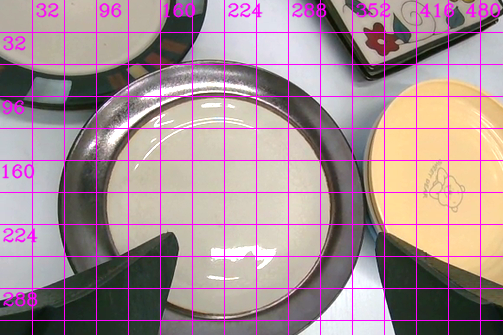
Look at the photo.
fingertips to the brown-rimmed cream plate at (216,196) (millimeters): 131
